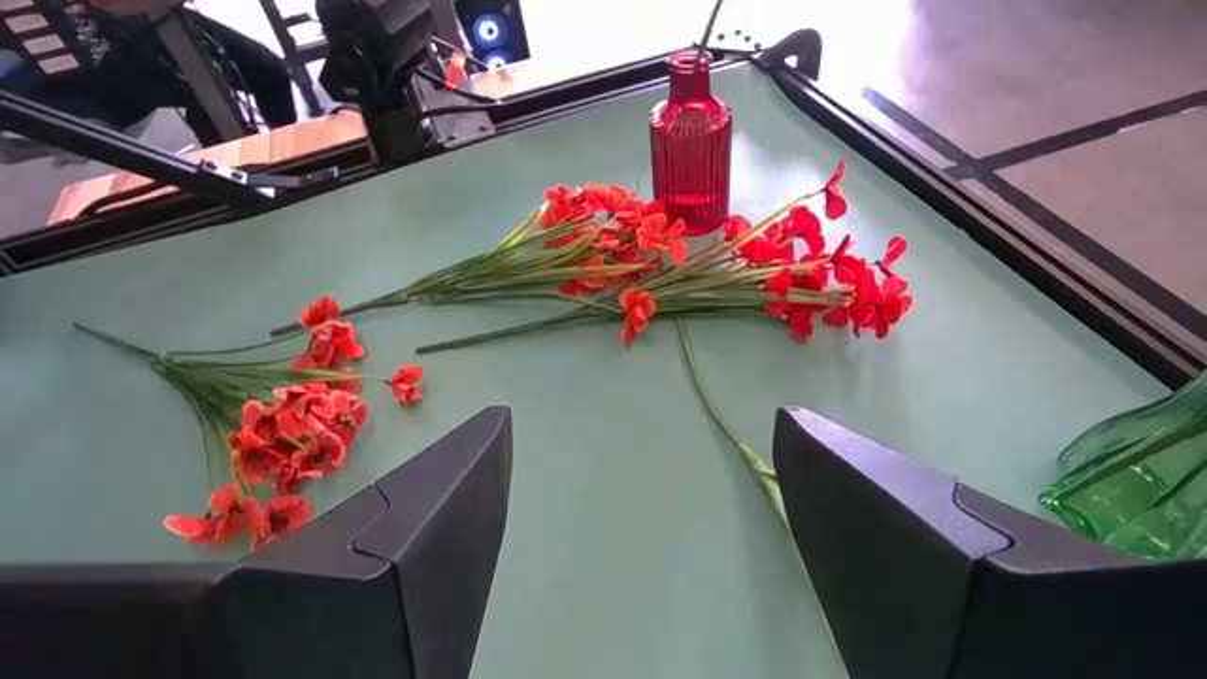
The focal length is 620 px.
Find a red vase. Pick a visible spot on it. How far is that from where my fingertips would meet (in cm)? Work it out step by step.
Where the fingertips would meet: pixel (661, 441), depth ≈ 10.9 cm
Red vase: pixel (689, 140), depth ≈ 43.0 cm
Forward = object depth - fingertip depth = 43.0 - 10.9 = 32.1 cm
Right of the fingertips ≈ 5.1 cm
Down from the fingertips ≈ -15.6 cm
Total distance = √(forward² + right² + down²) = √(32.1² + 5.1² + (-15.6)²) = 36.1 cm
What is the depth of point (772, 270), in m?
0.397
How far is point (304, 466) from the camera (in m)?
0.351
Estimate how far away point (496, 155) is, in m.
0.590
